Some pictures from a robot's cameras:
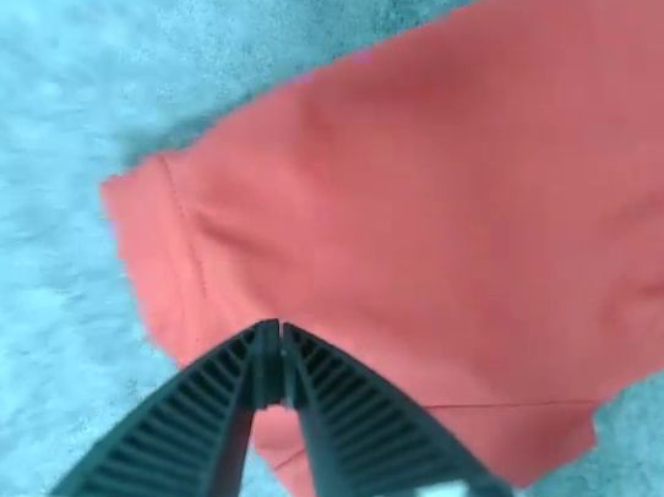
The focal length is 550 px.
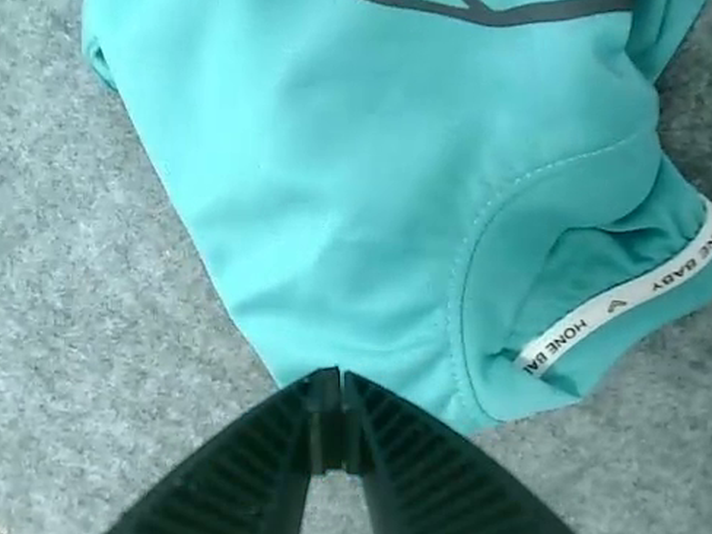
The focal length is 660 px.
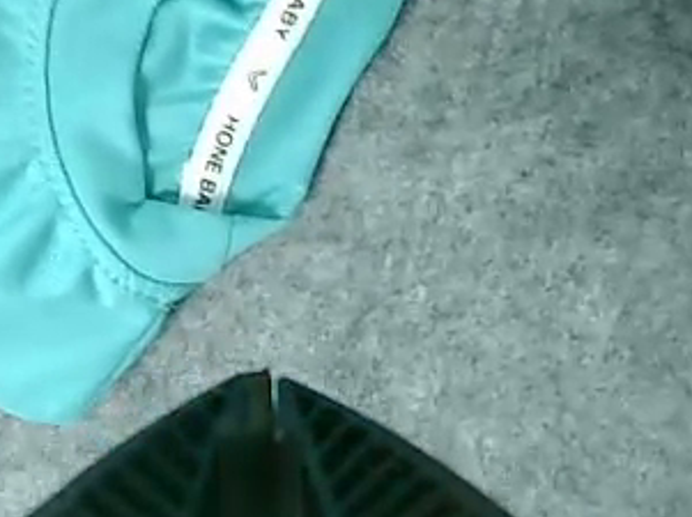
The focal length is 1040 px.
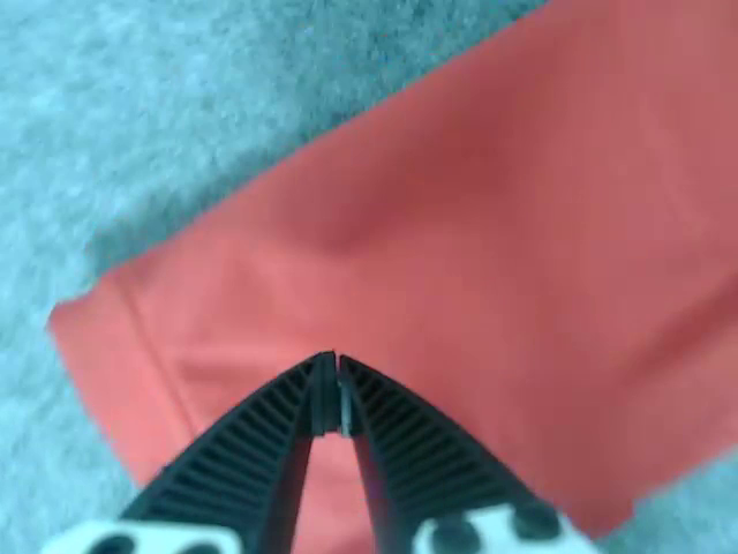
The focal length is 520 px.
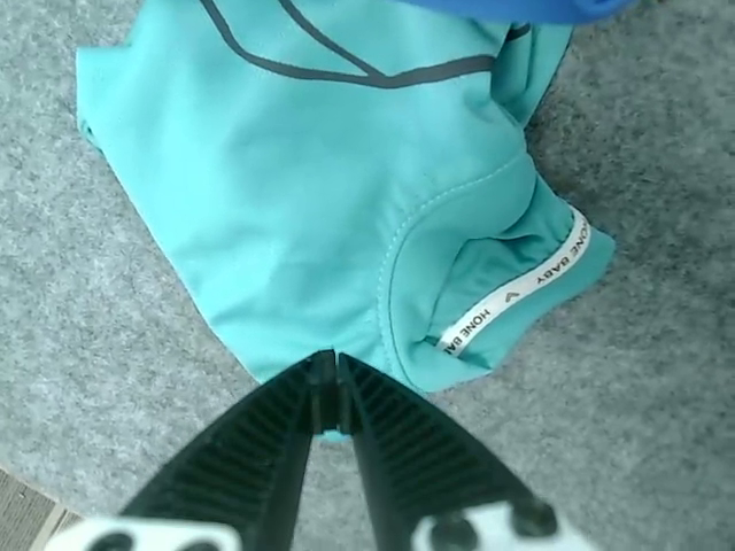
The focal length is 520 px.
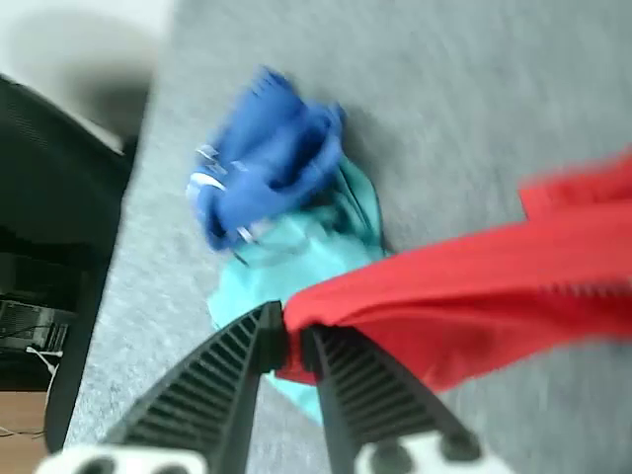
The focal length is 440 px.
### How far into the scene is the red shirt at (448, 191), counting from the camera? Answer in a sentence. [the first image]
The distance between the camera and the red shirt at (448, 191) comes out to 21 centimeters.

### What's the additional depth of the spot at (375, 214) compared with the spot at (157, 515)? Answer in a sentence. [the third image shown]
Compared with the spot at (157, 515), the spot at (375, 214) is farther from the lens by 13 centimeters.

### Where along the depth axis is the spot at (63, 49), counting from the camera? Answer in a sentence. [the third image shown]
Relative to the camera, the spot at (63, 49) sits at a depth of 21 centimeters.

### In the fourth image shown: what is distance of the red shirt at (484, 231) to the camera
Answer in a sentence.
The red shirt at (484, 231) is at a depth of 17 centimeters.

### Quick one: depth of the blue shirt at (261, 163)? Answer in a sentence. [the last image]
Relative to the camera, the blue shirt at (261, 163) sits at a depth of 28 centimeters.

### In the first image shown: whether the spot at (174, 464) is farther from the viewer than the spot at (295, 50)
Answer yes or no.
No.

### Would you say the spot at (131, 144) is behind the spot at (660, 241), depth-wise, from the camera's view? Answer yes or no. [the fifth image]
No.

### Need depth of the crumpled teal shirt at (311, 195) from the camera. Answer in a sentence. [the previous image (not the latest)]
The scene depth at the crumpled teal shirt at (311, 195) is 16 centimeters.

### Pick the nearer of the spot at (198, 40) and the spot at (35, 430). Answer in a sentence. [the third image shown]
Of the spot at (198, 40) and the spot at (35, 430), the one in front from the camera's view is the spot at (198, 40).

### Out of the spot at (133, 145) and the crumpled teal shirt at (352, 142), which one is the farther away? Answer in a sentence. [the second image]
Of the spot at (133, 145) and the crumpled teal shirt at (352, 142), the more remote from the camera is the spot at (133, 145).

